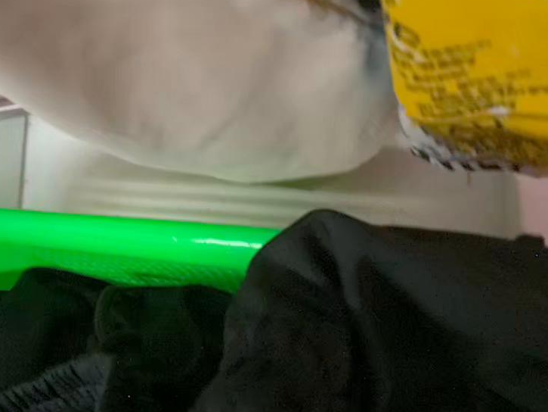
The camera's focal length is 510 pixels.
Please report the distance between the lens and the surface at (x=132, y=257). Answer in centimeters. about 26 cm
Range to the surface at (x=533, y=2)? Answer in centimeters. about 9 cm
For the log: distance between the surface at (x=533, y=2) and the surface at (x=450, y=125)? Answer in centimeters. about 6 cm
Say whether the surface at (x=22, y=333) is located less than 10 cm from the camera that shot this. no
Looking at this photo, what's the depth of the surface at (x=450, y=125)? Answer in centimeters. about 16 cm
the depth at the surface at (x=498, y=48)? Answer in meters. about 0.11 m
